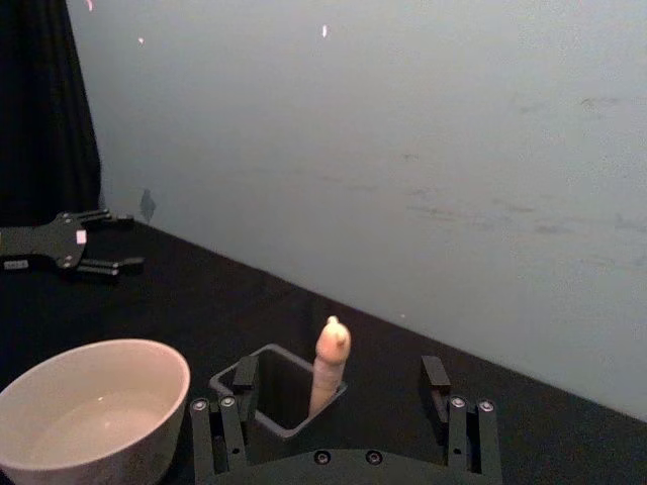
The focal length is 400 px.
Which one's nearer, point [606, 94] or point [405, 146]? Point [606, 94]
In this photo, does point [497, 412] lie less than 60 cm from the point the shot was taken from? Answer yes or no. Yes
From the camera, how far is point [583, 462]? Approx. 33.1 cm
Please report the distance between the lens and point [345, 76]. Approx. 48.8 cm
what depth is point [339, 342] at Approx. 19.7 cm
